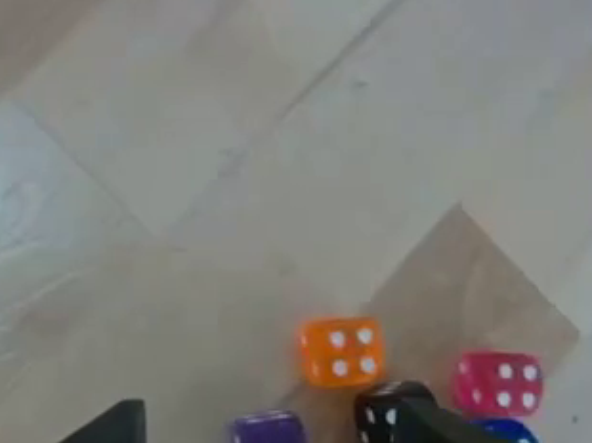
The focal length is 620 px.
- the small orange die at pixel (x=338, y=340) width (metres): 0.017
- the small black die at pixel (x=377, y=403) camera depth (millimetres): 130
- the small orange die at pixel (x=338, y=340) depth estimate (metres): 0.125
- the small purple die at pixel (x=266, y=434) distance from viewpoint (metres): 0.124
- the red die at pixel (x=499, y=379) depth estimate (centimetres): 13.2
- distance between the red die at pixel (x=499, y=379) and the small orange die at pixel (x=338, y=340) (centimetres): 3.8
